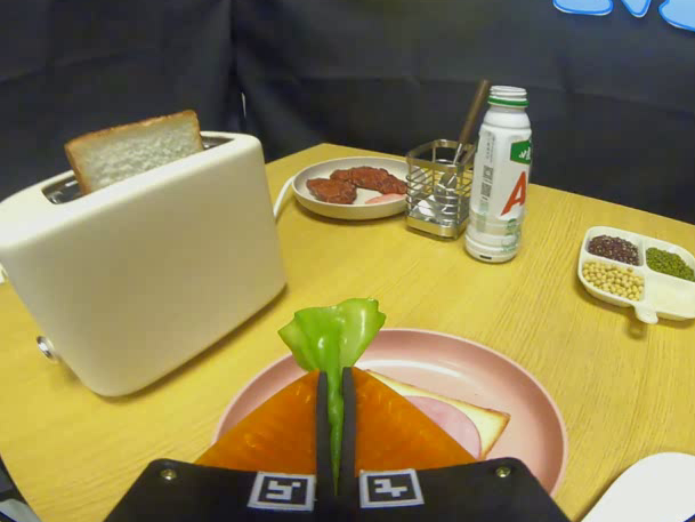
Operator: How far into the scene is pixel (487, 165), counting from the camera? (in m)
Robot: It's 0.331 m away.
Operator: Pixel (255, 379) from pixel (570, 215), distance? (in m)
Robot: Best guess: 0.475 m.
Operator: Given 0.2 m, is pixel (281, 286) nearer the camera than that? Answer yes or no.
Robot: No
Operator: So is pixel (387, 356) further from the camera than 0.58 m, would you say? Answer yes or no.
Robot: No
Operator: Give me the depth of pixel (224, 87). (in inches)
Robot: 36.8 in or so.
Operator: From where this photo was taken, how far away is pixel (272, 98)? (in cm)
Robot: Depth: 93.9 cm.
